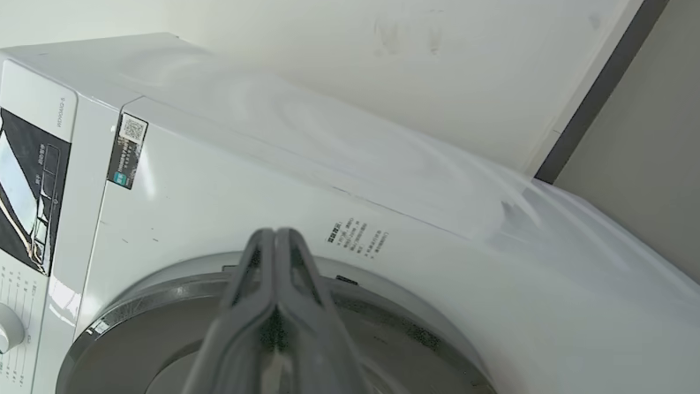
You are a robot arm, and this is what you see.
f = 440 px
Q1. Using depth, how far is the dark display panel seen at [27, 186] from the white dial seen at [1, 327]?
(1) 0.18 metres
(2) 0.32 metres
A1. 1

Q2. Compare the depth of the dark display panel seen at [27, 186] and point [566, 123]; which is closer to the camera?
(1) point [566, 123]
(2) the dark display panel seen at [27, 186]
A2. 2

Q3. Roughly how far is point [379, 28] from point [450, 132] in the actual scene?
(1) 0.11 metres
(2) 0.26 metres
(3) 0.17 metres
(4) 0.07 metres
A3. 2

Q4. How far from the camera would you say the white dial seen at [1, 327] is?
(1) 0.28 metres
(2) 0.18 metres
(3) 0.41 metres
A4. 3

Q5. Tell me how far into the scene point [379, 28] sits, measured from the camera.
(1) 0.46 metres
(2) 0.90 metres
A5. 2

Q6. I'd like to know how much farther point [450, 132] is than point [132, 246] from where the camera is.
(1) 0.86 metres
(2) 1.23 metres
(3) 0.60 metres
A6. 3

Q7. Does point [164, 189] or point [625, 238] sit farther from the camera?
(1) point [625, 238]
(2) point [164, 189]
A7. 1

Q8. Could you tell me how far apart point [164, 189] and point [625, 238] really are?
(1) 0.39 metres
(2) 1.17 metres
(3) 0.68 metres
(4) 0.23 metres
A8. 3

